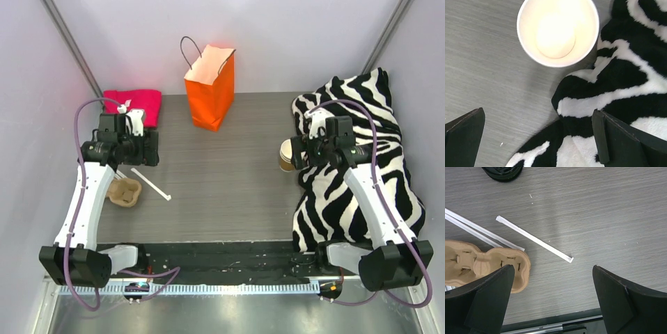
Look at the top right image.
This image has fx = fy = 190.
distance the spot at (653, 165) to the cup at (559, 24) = 0.253 metres
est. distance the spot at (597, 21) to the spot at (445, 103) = 0.284 metres
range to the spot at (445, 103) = 0.323 metres
